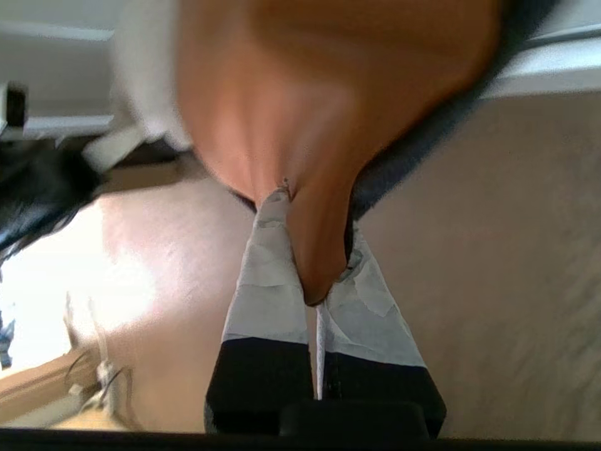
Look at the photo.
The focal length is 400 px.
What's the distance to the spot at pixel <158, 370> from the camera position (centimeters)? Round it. 106
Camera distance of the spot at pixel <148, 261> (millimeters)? 951
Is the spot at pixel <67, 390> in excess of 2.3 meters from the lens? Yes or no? No.
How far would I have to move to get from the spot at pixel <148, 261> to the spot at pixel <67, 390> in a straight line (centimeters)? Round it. 73
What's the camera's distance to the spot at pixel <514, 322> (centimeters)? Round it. 41
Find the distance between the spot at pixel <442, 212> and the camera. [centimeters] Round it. 44
